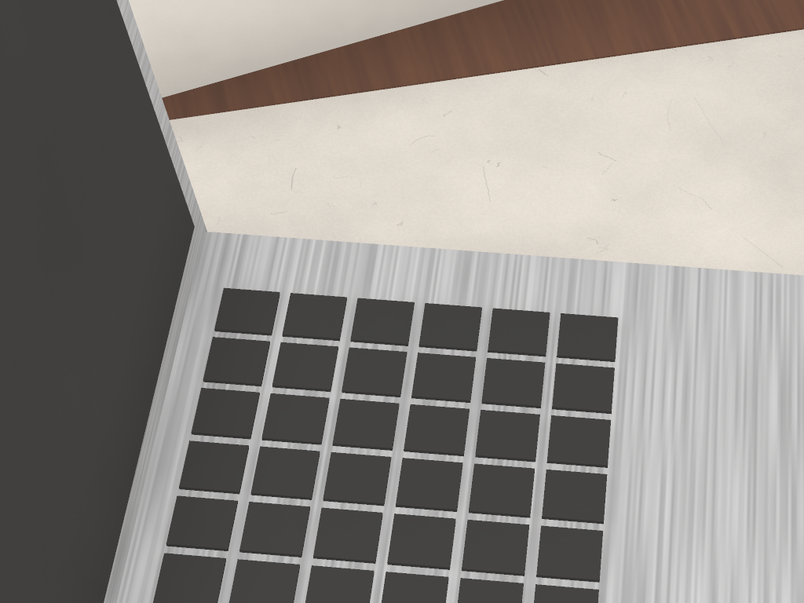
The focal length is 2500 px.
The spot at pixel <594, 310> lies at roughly 69.7 centimeters from the camera.
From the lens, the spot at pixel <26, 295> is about 57.6 centimeters away.
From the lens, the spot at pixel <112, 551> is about 62.5 centimeters away.
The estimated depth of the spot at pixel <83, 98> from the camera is 62.2 centimeters.
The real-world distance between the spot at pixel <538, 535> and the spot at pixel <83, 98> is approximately 16.0 centimeters.
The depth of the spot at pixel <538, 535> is 64.1 centimeters.
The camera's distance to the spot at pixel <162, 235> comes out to 68.0 centimeters.
